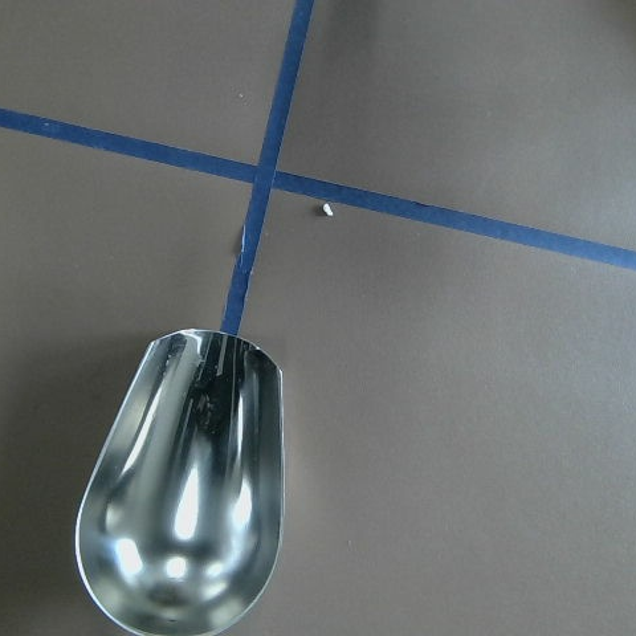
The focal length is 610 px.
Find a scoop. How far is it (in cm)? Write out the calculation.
Location: (180, 516)
Endpoints: (89, 482), (282, 482)
Apparent span = 282 - 89 = 193 px
Real span ≈ 9.6 cm
Distance = focal length * real span / apparent span = 610 * 9.6 / 193 = 30.3 cm
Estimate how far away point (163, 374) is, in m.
0.32
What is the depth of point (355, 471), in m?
0.33
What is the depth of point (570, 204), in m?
0.34
